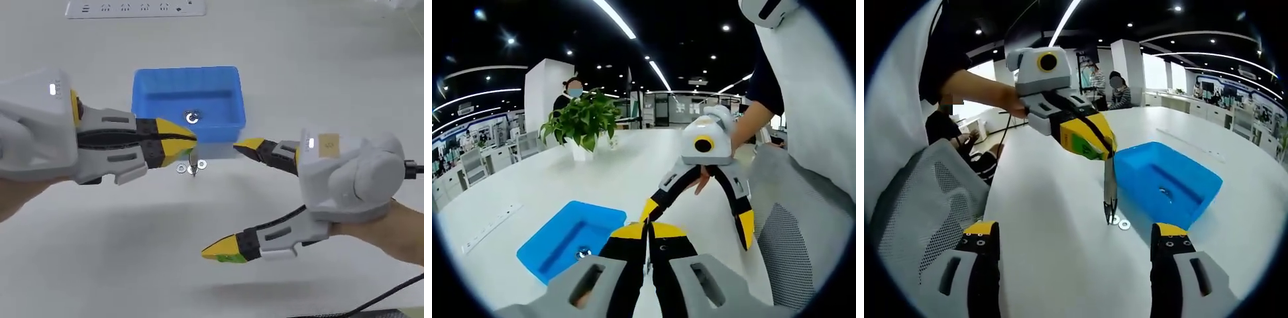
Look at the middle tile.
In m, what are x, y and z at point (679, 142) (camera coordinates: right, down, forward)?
(0.229, -0.120, 0.966)

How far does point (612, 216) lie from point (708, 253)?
0.175m

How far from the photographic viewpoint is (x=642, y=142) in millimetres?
1001

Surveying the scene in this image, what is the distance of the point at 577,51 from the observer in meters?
2.393

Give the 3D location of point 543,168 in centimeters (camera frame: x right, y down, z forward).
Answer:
(-51.3, 4.1, 55.7)

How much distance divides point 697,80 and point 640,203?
5.961 m

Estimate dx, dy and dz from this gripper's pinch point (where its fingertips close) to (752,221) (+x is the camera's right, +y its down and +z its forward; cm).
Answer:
(12.3, 1.5, 0.4)

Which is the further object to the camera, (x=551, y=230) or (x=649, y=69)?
(x=649, y=69)

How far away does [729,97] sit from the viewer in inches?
189.72

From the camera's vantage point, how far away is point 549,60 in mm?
2007

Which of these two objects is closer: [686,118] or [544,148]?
[544,148]

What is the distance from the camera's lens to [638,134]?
139.4 cm

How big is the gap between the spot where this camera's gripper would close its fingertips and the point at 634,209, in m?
0.199

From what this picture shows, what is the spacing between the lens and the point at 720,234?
20.7 centimetres

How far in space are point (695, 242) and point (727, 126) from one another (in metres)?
0.194

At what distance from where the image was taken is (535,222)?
0.225 metres

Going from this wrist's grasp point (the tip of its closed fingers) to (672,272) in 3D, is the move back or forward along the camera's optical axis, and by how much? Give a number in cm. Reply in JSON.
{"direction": "back", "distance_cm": 6.9}

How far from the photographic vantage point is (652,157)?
65.7 centimetres

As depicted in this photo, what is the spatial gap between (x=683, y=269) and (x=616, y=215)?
18.9cm

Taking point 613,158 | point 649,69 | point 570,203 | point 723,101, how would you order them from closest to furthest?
point 570,203 < point 613,158 < point 649,69 < point 723,101

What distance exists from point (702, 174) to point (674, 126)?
552.5 cm

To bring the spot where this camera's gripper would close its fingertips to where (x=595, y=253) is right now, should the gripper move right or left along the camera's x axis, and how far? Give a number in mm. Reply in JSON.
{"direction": "left", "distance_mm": 88}

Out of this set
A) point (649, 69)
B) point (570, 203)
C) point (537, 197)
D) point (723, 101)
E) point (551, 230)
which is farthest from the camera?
point (723, 101)

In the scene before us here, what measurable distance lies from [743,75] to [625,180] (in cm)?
582.5

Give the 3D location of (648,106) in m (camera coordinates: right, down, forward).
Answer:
(0.053, -2.173, 5.426)

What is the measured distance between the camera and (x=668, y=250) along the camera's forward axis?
2.57 inches

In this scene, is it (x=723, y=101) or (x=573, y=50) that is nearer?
(x=573, y=50)
